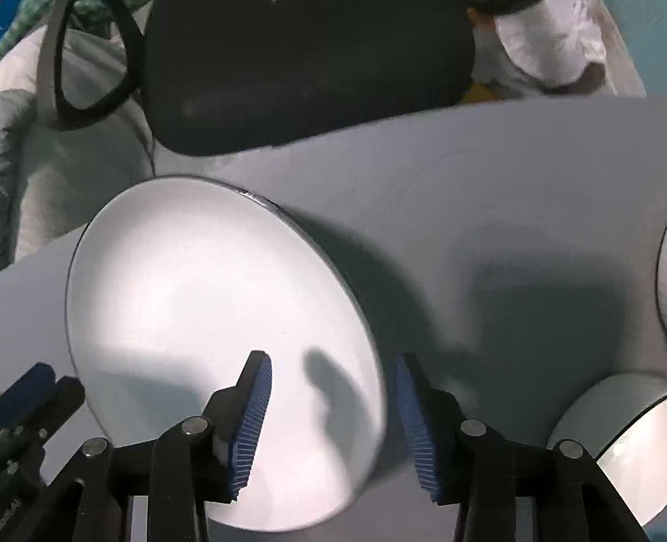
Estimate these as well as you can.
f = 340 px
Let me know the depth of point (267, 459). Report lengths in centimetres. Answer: ~14.9 centimeters
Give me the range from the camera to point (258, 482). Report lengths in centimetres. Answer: ~14.6 centimeters
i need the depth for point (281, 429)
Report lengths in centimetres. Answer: ~14.9 centimeters
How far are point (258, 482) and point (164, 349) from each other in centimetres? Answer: ~8.5 centimeters
